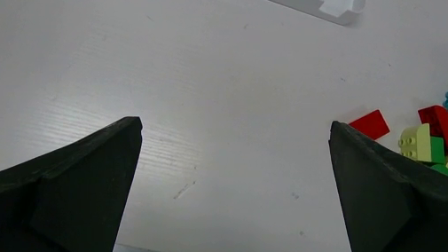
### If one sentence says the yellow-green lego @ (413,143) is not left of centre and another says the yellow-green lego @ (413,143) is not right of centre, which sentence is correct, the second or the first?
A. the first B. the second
A

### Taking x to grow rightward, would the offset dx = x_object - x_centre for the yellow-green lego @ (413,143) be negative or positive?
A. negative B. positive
B

